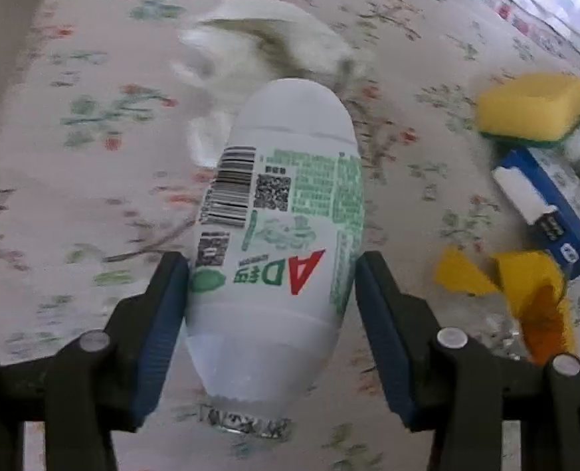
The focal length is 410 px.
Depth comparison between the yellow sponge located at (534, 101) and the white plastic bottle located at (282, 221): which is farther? The yellow sponge
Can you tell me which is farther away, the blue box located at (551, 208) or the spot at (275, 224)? The blue box located at (551, 208)
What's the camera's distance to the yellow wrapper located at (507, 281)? ~20.0 centimeters
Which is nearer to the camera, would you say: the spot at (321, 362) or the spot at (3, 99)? The spot at (321, 362)
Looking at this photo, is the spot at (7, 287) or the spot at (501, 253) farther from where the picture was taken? The spot at (501, 253)
